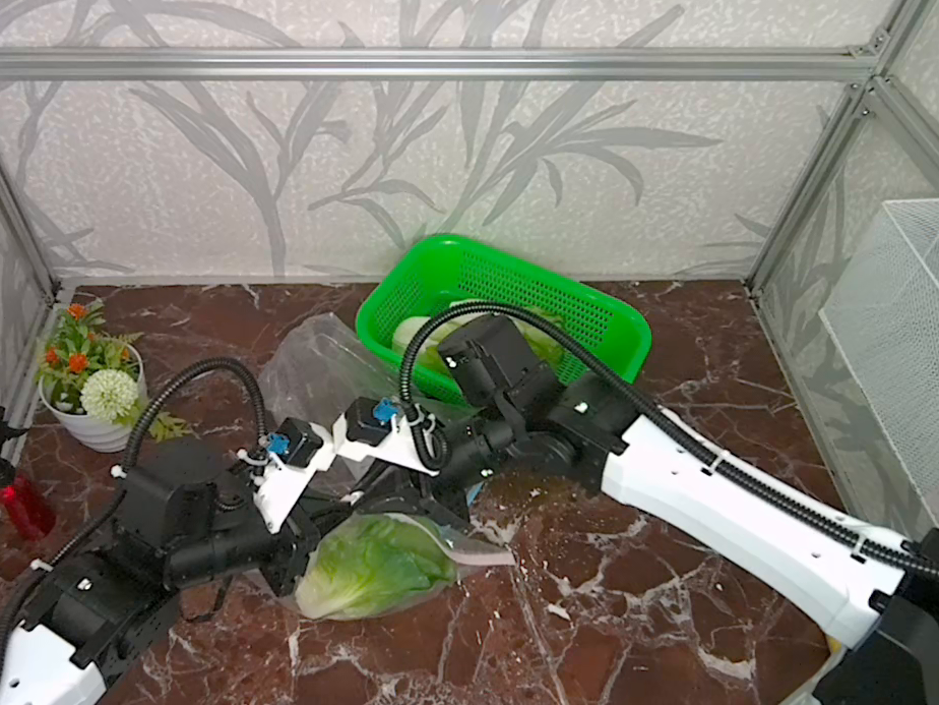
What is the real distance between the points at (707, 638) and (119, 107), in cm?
100.6
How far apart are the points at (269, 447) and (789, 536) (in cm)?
36.8
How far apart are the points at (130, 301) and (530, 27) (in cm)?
72.9
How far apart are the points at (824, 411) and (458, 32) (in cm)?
76.7
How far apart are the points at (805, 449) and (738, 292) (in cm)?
29.9
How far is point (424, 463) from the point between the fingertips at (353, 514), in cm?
12.7
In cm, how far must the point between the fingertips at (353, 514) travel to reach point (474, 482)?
13.1
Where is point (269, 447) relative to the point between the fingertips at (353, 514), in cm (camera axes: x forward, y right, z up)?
-11.2, -6.4, 7.8
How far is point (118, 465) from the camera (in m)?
0.544
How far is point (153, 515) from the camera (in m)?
0.534
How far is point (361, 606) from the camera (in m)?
0.803
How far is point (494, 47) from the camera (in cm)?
96.4
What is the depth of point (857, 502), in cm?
103.0
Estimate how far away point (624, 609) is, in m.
0.893
